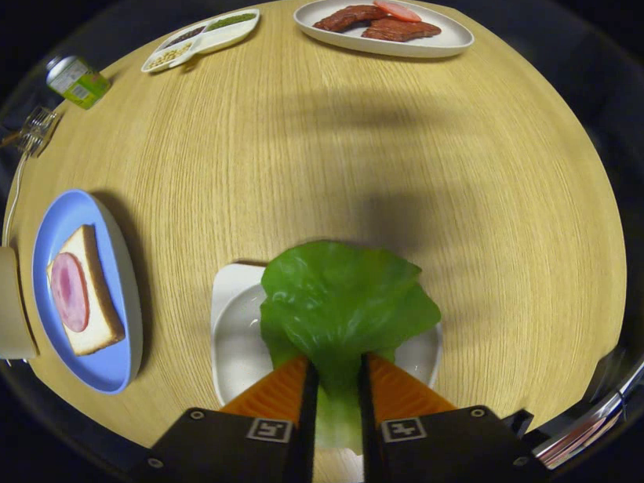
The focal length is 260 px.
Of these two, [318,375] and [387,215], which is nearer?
[318,375]

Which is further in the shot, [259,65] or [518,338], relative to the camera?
[259,65]

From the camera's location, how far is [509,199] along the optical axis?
0.490 ft

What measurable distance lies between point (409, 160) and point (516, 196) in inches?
3.52

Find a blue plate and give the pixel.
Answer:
(107,367)

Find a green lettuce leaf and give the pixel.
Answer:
(340, 303)

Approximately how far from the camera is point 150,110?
18.7cm

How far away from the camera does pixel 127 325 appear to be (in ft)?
0.409

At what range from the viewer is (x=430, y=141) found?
0.160m

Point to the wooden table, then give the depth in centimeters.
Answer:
(379, 179), 15.9 centimeters

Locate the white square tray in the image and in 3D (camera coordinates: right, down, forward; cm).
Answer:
[234, 335], at (-5.7, 6.8, 14.8)

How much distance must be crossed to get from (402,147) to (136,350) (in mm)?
251

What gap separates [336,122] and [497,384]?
0.256 metres

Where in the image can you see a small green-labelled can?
(76, 80)

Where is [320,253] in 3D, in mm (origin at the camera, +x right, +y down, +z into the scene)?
(-1, 8, 144)

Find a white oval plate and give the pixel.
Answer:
(450, 40)

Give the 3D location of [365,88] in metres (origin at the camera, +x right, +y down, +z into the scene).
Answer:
(0.032, -0.141, 0.169)

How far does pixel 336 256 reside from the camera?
0.469 feet

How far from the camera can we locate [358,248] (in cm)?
14.5

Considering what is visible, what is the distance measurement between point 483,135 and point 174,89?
294mm

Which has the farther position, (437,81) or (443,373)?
(437,81)

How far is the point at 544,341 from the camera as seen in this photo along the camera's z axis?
13.0cm

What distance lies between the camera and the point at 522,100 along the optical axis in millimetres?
155
